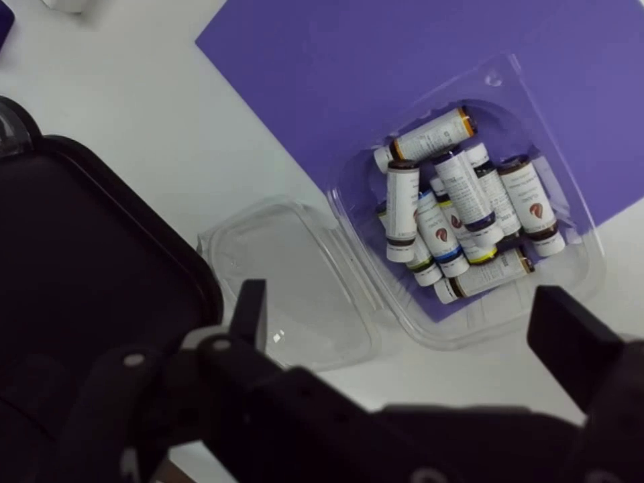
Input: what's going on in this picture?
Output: a clear plastic container with its lid open holds a bunch of small labelled bottles, sitting partly on a purple sheet on a white surface, with dark gripper parts in front.
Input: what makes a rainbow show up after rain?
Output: sunlight gets bent, reflected and split into colours by water droplets in the air.
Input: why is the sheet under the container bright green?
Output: it's not green, it's purple.
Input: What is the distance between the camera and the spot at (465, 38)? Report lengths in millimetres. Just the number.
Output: 368
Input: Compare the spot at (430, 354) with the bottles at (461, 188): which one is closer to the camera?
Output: bottles at (461, 188)
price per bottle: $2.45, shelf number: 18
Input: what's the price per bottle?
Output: each bottle costs $2.45.
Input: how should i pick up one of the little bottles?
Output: grip it gently around the middle and lift it straight up so the others don't get knocked around.
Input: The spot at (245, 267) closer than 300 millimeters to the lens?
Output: No.
